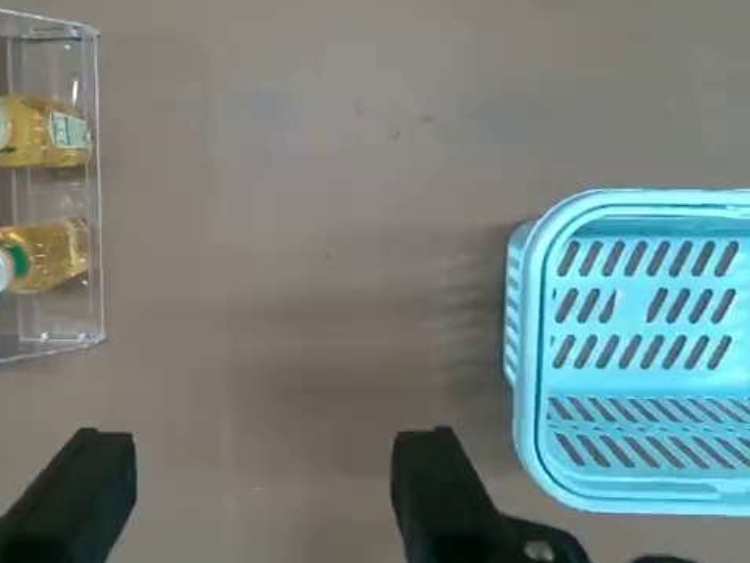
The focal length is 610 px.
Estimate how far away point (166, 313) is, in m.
0.62
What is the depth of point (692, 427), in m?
0.53
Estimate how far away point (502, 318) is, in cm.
60.5
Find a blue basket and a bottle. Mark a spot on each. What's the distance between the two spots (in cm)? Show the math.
Blue basket: pixel (653, 337), depth ≈ 59.7 cm
Bottle: pixel (22, 258), depth ≈ 49.8 cm
Offset in the image plane ≈ 58.6 cm
Depth offset = 59.7 − 49.8 = 9.9 cm
Total distance = √(offset in the image plane² + depth offset²) = √(58.6² + 9.9²) = 59.4 cm
